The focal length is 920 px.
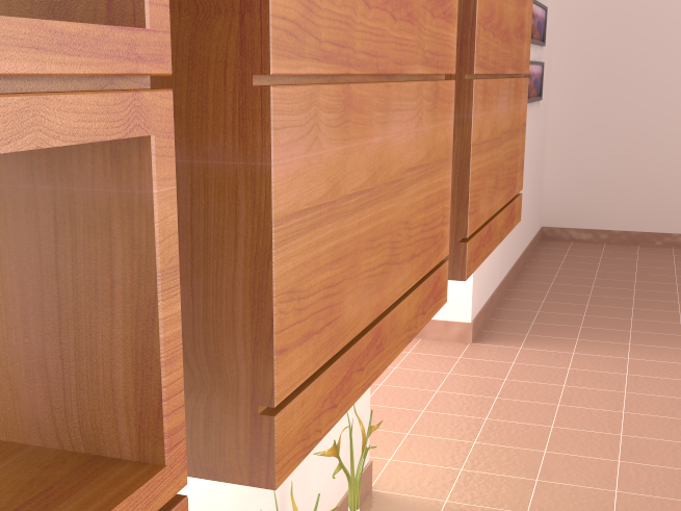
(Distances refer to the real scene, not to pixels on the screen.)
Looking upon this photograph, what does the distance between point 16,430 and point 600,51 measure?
260 inches

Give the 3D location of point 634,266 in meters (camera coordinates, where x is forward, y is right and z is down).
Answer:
(6.15, 1.94, 0.08)

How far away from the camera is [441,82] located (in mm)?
1627

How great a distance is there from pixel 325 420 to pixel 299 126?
372 mm

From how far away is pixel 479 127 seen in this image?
2.03 meters

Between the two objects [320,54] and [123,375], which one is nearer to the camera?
[123,375]

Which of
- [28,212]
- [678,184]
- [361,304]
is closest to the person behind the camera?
[28,212]

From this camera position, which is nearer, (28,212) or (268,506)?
(28,212)

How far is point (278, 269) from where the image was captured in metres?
0.95

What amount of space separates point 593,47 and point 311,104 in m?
6.24

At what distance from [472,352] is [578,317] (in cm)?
90

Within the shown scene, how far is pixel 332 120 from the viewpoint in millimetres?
1080

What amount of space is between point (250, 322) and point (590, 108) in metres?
6.35

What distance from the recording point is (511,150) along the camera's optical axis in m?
2.52

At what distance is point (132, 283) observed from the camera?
72cm

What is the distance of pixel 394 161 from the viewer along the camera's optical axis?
136 cm

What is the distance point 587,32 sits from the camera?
6.81 meters

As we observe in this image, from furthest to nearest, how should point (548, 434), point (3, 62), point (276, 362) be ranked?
point (548, 434) > point (276, 362) > point (3, 62)

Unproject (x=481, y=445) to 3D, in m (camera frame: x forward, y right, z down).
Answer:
(3.14, 0.48, 0.65)

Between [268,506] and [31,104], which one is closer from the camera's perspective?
[31,104]

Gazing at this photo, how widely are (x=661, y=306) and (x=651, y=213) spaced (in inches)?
77.3

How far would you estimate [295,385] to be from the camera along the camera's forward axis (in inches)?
40.1

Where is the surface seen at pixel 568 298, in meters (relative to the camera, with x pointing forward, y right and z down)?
(5.27, 1.29, 0.24)
